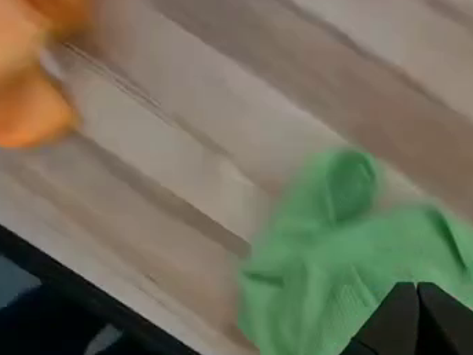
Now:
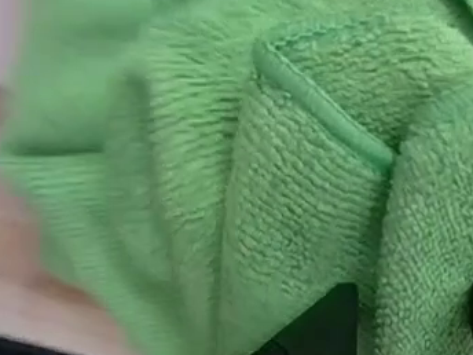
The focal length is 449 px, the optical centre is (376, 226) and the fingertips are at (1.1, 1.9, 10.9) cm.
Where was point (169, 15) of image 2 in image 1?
[326, 236]
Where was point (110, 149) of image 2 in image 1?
[285, 287]
